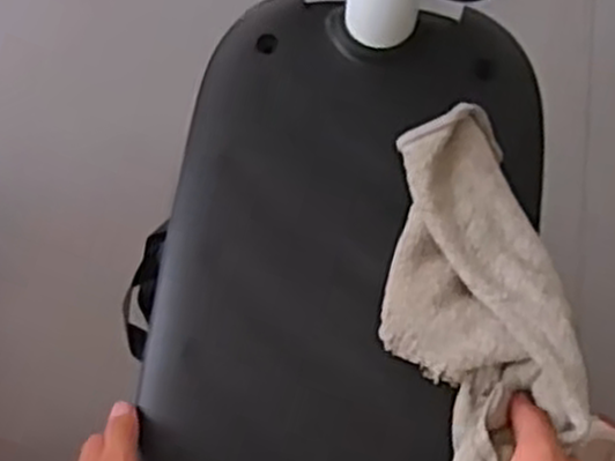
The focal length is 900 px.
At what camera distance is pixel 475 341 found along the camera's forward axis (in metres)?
0.567

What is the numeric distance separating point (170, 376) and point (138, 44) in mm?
662

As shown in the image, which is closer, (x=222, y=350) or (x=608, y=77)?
(x=222, y=350)

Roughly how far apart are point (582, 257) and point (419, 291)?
1.351ft

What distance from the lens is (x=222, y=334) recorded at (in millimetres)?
609

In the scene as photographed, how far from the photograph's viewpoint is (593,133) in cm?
98.9

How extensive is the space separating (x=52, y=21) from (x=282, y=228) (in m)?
0.621

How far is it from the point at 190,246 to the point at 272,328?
0.080 m

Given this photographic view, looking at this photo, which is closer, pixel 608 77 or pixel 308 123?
pixel 308 123

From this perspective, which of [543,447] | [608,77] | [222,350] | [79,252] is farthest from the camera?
[79,252]

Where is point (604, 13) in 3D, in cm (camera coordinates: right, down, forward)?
(33.8, -24.9, 104.3)

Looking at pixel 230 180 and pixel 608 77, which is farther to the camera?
pixel 608 77

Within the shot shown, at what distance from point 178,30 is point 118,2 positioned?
8.7cm

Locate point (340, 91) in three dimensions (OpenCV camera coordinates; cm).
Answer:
(2.4, -10.2, 65.7)

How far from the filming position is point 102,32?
1.127m

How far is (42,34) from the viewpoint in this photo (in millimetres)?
1103

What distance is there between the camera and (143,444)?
592 millimetres

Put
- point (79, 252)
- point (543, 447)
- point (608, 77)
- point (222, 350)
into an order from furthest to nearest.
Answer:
1. point (79, 252)
2. point (608, 77)
3. point (222, 350)
4. point (543, 447)

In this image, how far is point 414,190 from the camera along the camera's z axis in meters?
0.591

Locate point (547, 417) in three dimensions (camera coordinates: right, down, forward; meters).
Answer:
(0.147, 0.115, 0.572)

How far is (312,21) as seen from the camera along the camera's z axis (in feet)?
2.197

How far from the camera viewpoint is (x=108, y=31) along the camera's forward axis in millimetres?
1132

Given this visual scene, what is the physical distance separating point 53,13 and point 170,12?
153 millimetres
